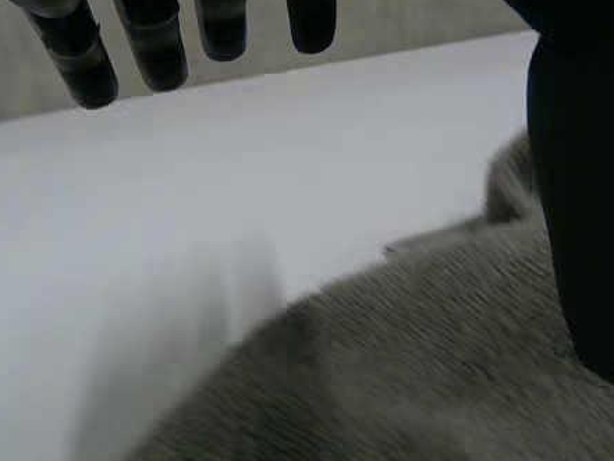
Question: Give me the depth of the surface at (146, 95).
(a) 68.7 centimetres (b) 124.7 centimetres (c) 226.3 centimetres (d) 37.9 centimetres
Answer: (a)

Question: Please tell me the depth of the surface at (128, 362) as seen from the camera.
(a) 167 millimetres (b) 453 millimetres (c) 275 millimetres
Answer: (c)

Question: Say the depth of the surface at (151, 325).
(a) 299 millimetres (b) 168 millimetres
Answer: (a)

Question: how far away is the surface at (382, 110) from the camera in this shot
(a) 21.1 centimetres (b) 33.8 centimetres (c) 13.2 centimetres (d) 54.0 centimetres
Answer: (d)

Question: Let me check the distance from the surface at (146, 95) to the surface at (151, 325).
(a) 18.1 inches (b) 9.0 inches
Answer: (a)

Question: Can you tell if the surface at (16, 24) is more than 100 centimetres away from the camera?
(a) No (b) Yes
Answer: (a)

